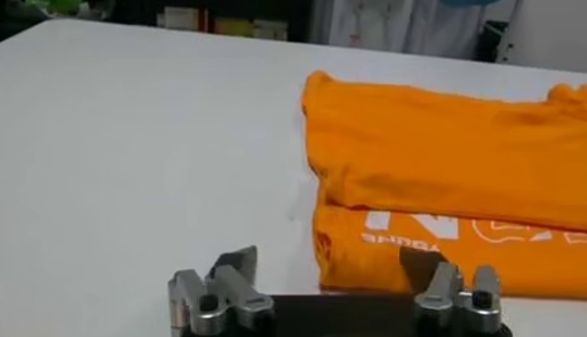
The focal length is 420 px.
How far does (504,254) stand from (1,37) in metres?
1.94

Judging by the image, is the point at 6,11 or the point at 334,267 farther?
the point at 6,11

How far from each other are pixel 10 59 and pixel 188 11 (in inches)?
55.32

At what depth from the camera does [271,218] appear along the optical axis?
0.856ft

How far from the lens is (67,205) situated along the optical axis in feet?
0.83

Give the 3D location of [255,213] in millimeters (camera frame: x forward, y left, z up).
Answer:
(264, 24, -28)

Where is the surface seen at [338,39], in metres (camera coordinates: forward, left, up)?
(1.566, -0.171, 0.490)

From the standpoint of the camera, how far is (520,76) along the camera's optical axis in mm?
607

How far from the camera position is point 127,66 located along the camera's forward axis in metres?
0.46

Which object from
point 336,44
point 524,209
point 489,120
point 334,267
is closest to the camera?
point 334,267

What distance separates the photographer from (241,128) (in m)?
0.36

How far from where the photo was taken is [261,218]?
0.26 metres

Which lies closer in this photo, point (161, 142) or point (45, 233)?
point (45, 233)

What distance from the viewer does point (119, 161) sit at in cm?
29.9

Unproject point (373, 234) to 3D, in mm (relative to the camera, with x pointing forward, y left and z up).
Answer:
(251, -49, -40)

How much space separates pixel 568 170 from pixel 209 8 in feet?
5.66

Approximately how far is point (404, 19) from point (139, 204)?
1493mm

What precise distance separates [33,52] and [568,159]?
0.57 meters

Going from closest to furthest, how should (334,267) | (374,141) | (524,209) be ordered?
(334,267) → (524,209) → (374,141)

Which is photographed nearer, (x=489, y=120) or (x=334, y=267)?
(x=334, y=267)

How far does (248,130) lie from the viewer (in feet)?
1.18

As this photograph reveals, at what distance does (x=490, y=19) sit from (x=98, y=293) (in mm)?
2058

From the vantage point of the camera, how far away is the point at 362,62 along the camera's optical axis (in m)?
0.57
